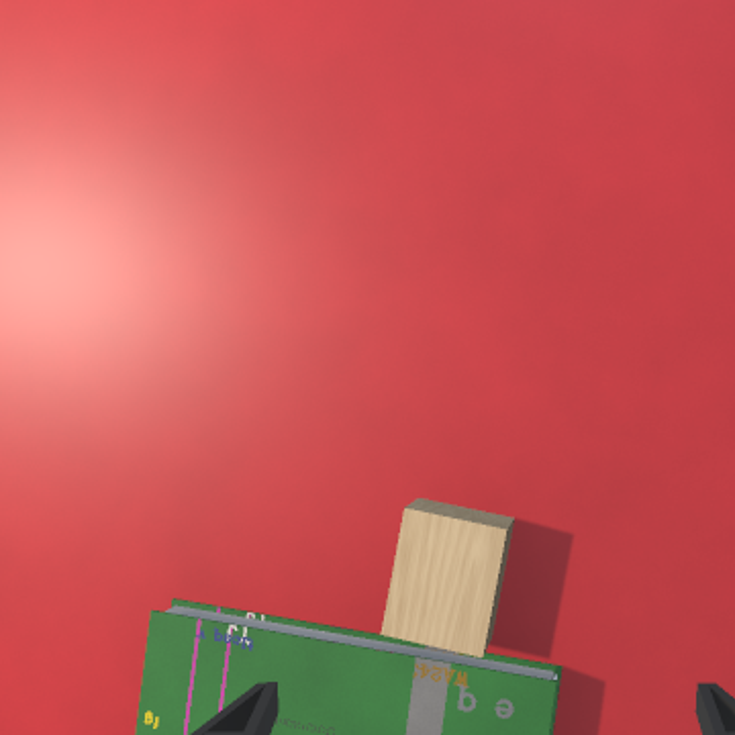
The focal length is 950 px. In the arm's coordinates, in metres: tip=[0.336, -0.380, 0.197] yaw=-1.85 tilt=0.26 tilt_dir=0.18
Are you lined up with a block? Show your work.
Block: at (448, 576)
Going straight down, the gripper lands at: (541, 560)
Gap right in the picture ≈ -0.028 m
Gap up in the picture ≈ -0.002 m
Picture right, in the arm's axes = (cos(yaw), sin(yaw)) = (cos(-1.85), sin(-1.85)) = (-0.276, -0.961)
Picture up, in the arm's axes = (-sin(yaw), cos(yaw)) = (0.961, -0.276)
Move = gap right × picture right + gap up × picture up = -0.028 × (-0.276, -0.961) + (-0.002) × (0.961, -0.276) = (0.006, 0.027) m
Target = tip + move = (0.336, -0.380) + (0.006, 0.027) = (0.342, -0.353) m
Length of the move = √(0.006² + 0.027²) = 0.028 m
Lined up (within 0.02 m)? 0.028 ≥ 0.02, so no
